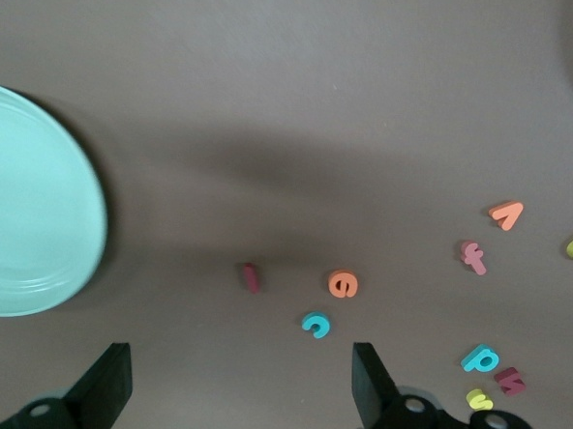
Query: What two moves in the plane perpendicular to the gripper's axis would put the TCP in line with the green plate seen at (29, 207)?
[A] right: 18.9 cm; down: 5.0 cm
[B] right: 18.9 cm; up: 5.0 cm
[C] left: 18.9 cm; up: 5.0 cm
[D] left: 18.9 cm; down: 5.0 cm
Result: C
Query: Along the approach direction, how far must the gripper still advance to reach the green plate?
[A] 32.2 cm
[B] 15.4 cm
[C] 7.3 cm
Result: B
